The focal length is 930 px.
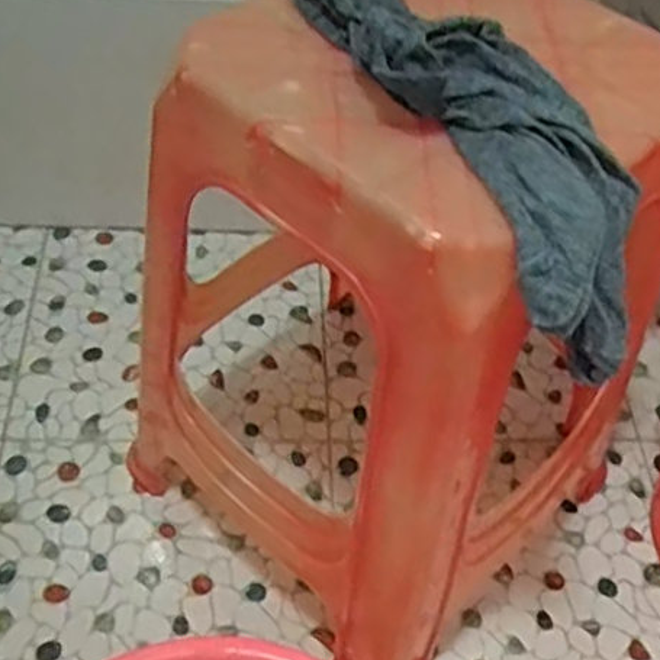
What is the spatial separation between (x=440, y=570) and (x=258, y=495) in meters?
0.145

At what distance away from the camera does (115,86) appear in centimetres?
100.0

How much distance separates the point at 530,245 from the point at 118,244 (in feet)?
2.164

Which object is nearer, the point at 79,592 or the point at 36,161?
the point at 79,592

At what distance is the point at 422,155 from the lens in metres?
0.470

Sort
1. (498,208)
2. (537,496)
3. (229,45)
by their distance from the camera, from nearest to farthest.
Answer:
(498,208)
(229,45)
(537,496)

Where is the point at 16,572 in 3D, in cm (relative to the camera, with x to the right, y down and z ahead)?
(-25.6, 19.8, 75.5)

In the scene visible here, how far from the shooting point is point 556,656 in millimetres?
752

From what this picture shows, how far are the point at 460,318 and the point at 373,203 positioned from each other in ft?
0.230

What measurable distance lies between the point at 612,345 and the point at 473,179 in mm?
108

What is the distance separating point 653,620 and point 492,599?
0.446 ft

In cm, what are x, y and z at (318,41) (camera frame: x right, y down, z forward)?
(-0.7, -16.5, 52.9)

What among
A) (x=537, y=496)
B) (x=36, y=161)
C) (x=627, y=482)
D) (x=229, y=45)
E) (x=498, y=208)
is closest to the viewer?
(x=498, y=208)

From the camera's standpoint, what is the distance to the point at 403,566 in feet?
1.954

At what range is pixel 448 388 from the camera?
0.490 meters

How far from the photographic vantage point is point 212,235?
3.345 ft

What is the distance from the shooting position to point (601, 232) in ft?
1.432

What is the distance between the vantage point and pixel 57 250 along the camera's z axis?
1.004 metres

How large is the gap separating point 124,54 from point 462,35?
60.0cm

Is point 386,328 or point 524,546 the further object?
point 524,546

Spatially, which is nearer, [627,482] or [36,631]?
[36,631]

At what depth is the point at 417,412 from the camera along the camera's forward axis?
50.1 centimetres

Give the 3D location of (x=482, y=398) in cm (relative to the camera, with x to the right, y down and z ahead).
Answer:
(8.3, 3.7, 50.3)
